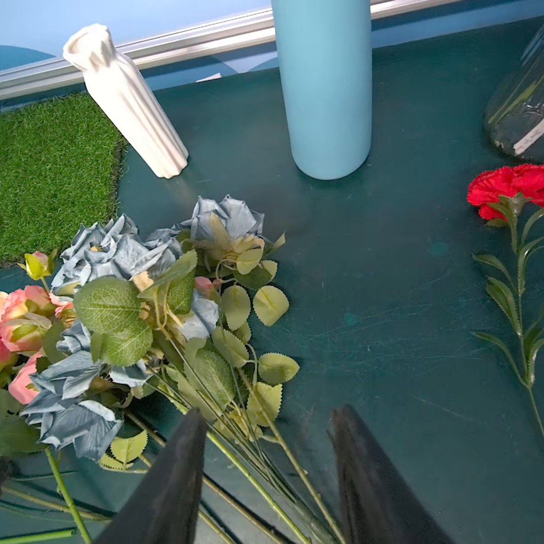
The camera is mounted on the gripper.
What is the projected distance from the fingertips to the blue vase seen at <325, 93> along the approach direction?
To be level with the blue vase seen at <325, 93>, the gripper must still advance 25.2 cm.
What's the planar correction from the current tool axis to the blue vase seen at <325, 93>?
To line the gripper up with the blue vase seen at <325, 93>, it should move 5.5 cm to the right and 8.8 cm up.
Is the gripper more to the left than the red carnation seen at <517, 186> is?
yes
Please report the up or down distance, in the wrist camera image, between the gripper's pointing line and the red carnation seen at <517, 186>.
Relative to where the jaws point in the wrist view, the red carnation seen at <517, 186> is 1.6 cm up.
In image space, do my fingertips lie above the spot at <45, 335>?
No.
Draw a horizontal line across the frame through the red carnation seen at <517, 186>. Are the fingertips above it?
No.
